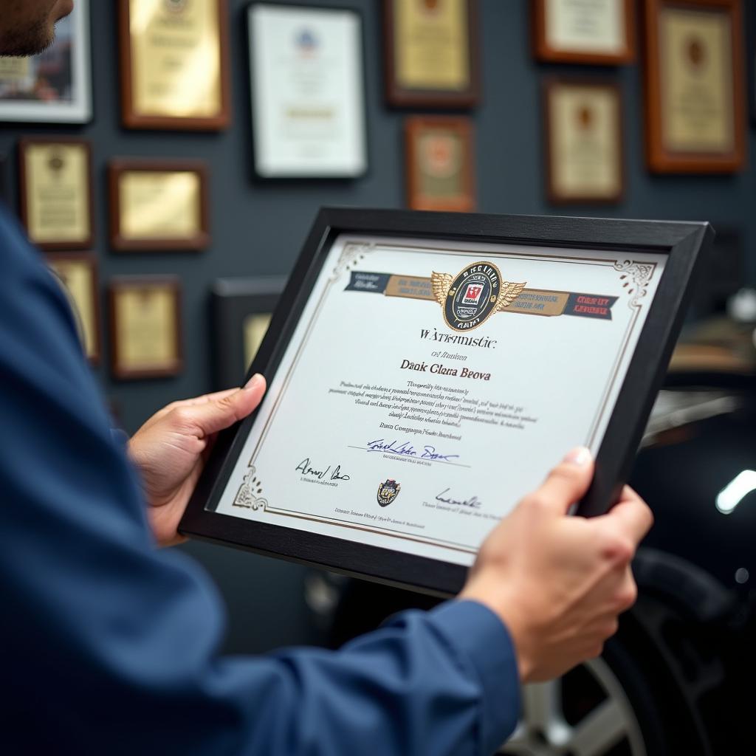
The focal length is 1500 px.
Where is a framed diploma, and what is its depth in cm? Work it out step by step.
Position in the image: (445, 383)
Edge pixels: (184, 531), (710, 228)
Size in the image = √((710 − 184)² + (531 − 228)²) = 607 px
Actual size ≈ 39.7 cm
Distance = focal length × actual size / size in the image = 1500 × 39.7 / 607 = 98.1 cm
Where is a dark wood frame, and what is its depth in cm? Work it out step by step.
Position in the image: (489, 231)
Edge pixels: (183, 530), (712, 231)
Size in the image = √((712 − 183)² + (530 − 231)²) = 608 px
Actual size ≈ 39.3 cm
Distance = focal length × actual size / size in the image = 1500 × 39.3 / 608 = 97.0 cm
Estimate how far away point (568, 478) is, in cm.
87.1
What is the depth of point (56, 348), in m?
0.715
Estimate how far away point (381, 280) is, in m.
1.061
